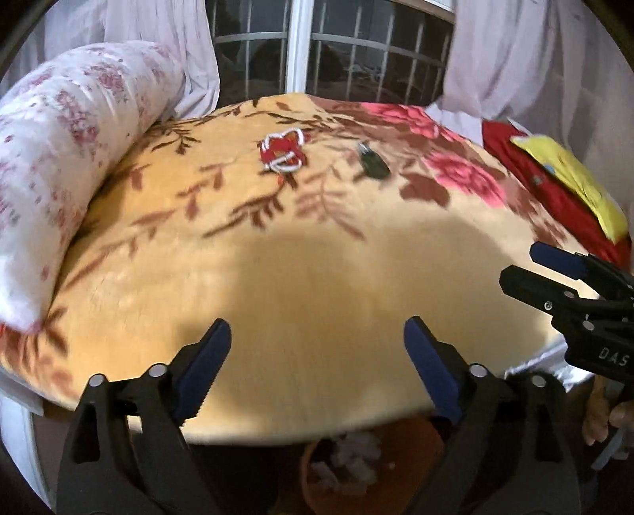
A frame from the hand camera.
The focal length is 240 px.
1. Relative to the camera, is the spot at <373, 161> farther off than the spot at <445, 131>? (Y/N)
N.
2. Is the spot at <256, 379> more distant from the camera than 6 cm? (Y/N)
Y.
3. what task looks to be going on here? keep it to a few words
probably tidying up the bed
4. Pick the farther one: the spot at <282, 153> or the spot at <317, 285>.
The spot at <282, 153>.
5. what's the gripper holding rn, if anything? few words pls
nothing, jaws are open
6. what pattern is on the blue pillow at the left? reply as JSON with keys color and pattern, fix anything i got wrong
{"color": "white, not blue", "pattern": "pink/red floral"}
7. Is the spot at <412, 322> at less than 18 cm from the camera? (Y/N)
Y.
